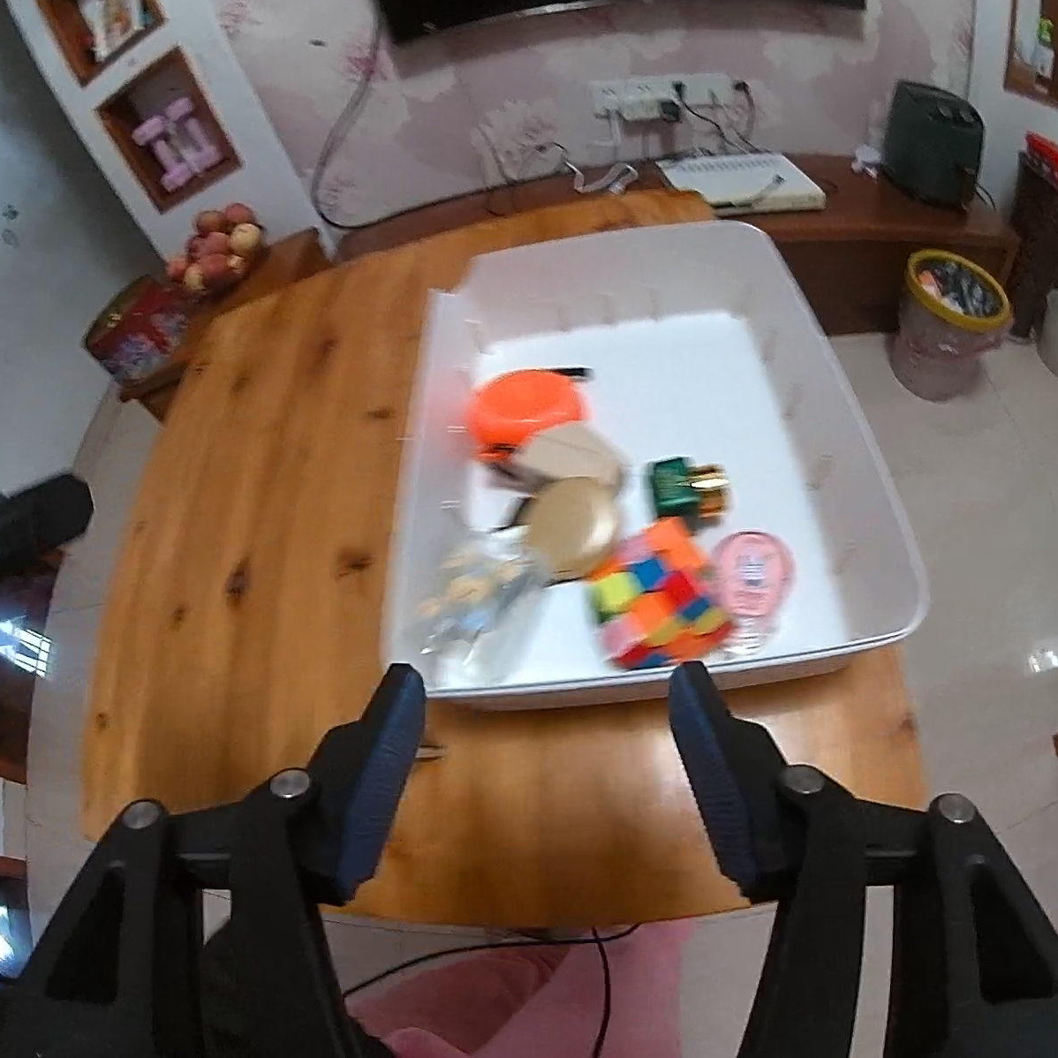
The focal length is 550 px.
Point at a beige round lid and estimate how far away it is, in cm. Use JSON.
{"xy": [570, 524], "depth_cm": 26.4}
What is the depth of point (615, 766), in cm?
27.3
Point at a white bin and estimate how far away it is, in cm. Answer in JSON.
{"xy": [849, 405], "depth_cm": 25.1}
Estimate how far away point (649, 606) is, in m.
0.245
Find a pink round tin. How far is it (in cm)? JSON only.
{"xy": [756, 567], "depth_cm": 28.9}
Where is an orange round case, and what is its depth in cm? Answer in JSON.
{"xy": [531, 409], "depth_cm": 33.8}
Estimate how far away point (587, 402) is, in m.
0.392
